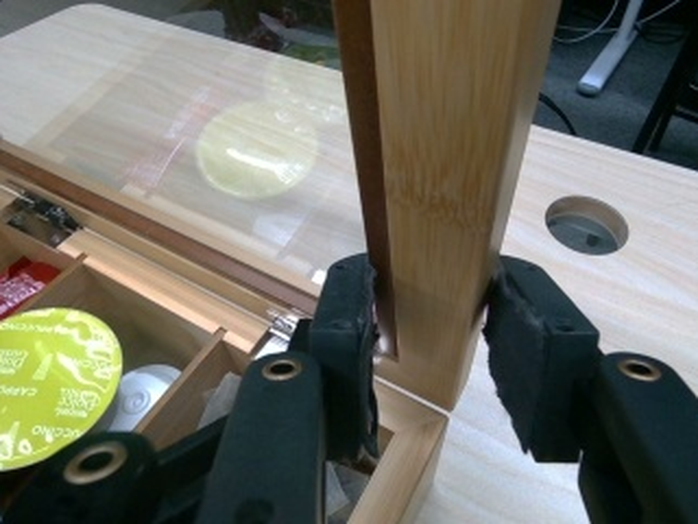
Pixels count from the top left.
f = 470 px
capsule pixel	27,370
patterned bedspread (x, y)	No patterned bedspread in this image
3D dist the spot at pixel 659,328 to the spot at pixel 454,374	18 centimeters
